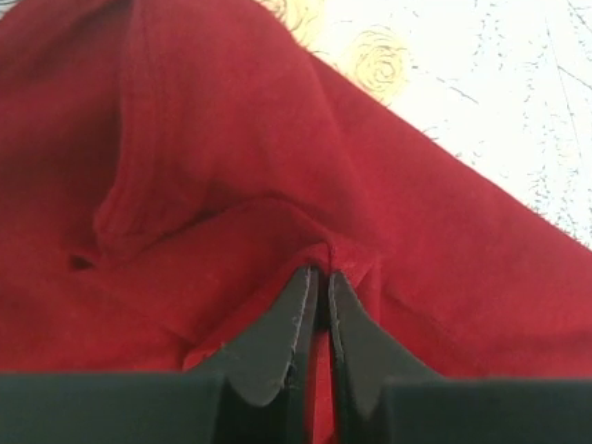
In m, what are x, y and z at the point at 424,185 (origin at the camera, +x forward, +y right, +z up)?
(0.194, 0.047, 0.013)

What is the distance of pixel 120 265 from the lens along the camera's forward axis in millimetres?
163

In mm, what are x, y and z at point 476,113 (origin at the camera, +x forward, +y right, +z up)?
(195, 67, 40)

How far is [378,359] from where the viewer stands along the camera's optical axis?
84 mm

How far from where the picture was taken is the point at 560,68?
0.20 metres

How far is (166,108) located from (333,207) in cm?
6.2

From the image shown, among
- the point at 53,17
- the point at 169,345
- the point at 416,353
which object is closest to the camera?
the point at 53,17

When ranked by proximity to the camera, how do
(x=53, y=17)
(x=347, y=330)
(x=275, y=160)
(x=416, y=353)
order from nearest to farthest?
(x=347, y=330) → (x=53, y=17) → (x=275, y=160) → (x=416, y=353)

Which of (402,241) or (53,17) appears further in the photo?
(402,241)

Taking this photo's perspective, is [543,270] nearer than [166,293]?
No

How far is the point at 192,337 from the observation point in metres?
0.18

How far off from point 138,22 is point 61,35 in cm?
2.4

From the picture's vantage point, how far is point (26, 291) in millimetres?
162

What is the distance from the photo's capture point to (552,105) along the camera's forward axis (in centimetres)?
20.6

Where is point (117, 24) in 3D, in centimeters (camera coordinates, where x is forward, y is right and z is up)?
(14.3, -4.6, 5.2)

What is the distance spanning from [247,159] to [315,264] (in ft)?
0.12

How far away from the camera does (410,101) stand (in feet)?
0.60

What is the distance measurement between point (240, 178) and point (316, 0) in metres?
0.06

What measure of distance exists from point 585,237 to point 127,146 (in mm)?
207

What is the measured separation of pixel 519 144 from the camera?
0.680 ft

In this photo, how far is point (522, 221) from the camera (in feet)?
0.72

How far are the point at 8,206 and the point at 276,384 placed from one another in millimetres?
112
